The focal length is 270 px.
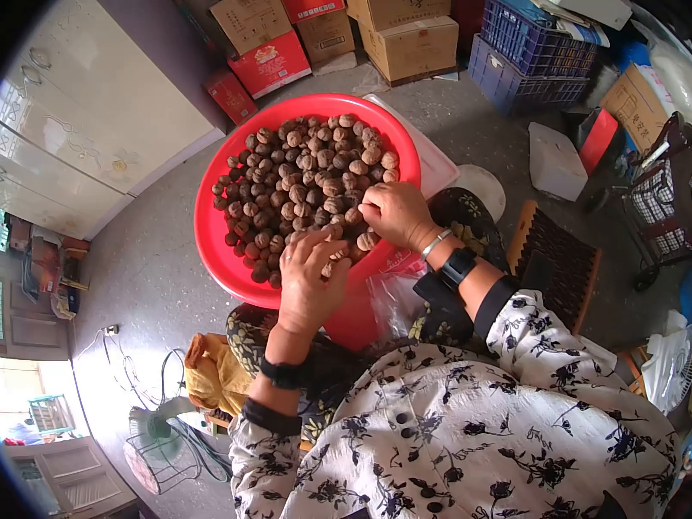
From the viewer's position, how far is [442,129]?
98.4 centimetres

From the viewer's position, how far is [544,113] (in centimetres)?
86.0

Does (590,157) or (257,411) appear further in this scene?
(590,157)

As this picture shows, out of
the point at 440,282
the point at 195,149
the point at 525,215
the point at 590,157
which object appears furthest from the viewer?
the point at 195,149

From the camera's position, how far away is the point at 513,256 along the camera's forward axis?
537 mm

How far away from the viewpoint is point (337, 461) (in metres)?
0.23

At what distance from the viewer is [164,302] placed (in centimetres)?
111.5

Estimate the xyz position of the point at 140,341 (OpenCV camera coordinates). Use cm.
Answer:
(-118.8, 45.3, 113.5)

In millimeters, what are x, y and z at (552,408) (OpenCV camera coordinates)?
(184, 136, 157)

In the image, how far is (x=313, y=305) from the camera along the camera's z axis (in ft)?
1.11

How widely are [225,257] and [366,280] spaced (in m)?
0.30

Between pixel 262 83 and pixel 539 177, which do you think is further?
pixel 262 83

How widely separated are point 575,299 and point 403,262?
1.535 feet

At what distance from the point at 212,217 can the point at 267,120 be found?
0.903 feet

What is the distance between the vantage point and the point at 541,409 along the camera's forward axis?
16.8cm

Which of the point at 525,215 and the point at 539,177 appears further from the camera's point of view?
the point at 539,177

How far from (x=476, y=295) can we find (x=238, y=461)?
40.5 centimetres

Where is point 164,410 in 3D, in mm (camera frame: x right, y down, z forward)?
(-736, 588, 747)

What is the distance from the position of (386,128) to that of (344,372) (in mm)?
488

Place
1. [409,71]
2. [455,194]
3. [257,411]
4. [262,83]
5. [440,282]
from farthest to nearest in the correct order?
1. [262,83]
2. [409,71]
3. [455,194]
4. [440,282]
5. [257,411]

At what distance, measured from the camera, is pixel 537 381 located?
8.48 inches

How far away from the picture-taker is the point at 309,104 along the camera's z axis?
57.6 cm

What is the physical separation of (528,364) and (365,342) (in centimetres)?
33.7
